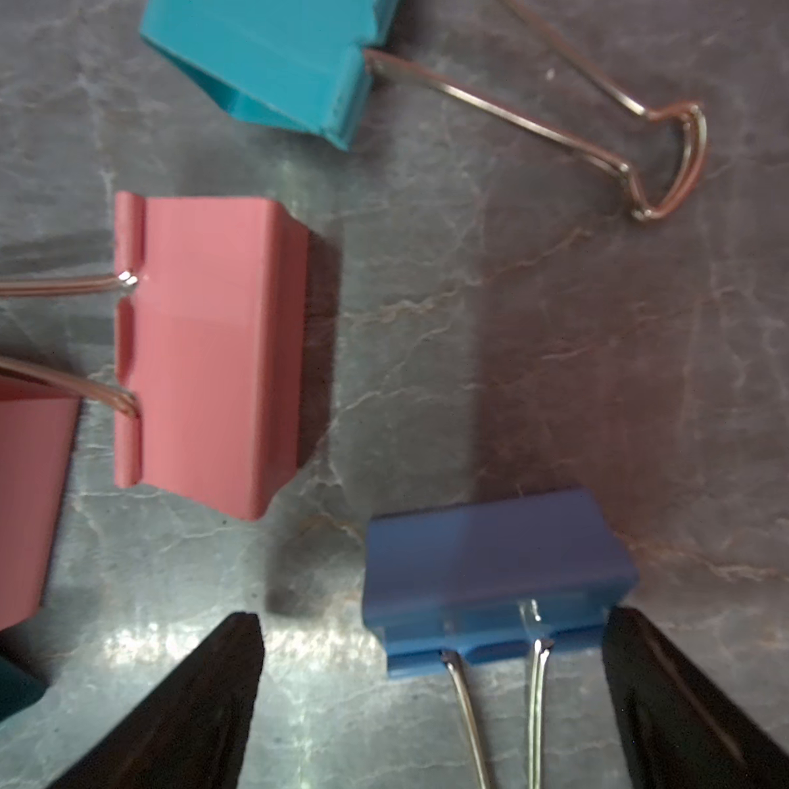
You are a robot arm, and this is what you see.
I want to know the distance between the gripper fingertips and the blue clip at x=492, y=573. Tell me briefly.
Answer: Close to 1.0 in.
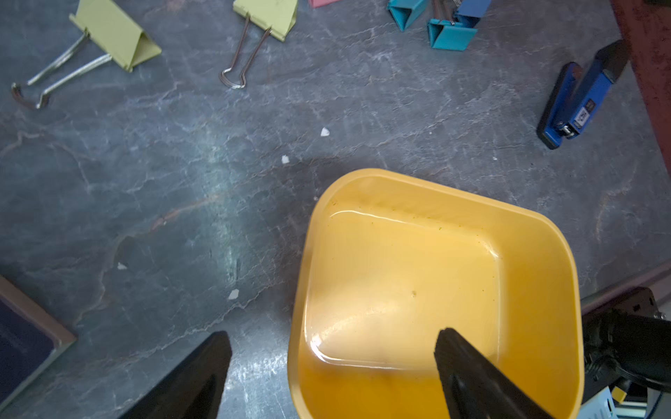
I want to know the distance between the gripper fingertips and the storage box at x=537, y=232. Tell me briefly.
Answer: Close to 9.0 in.
